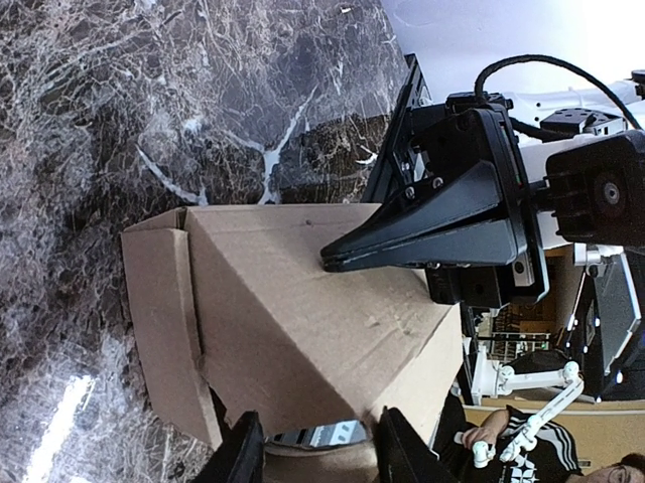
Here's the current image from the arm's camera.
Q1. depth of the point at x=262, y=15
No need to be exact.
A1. Roughly 223 millimeters

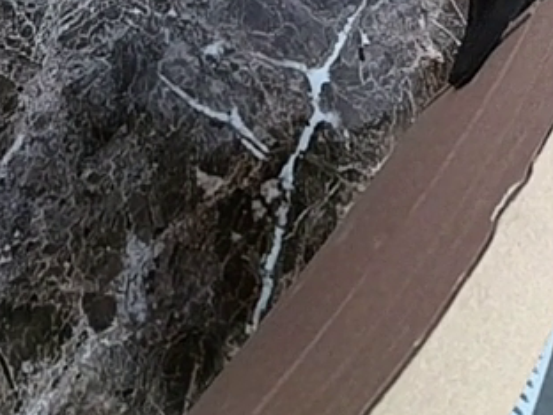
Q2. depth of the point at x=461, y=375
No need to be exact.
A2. Roughly 136 millimeters

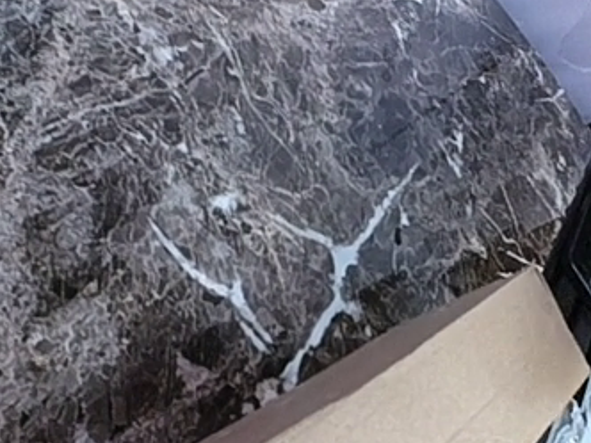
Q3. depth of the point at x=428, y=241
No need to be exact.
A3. Roughly 342 millimeters

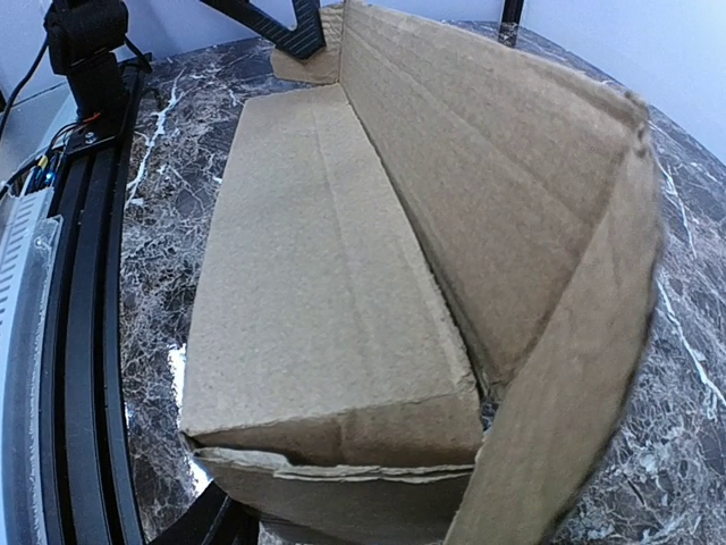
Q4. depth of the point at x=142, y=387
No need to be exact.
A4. Roughly 177 millimeters

